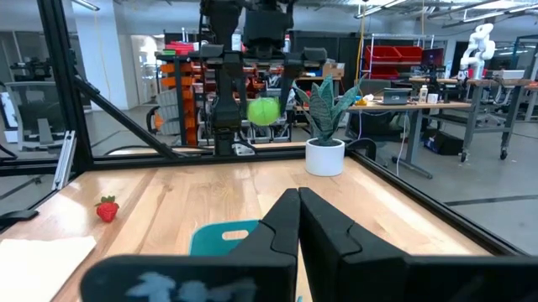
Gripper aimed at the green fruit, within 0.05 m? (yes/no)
yes
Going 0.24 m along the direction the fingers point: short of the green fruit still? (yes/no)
yes
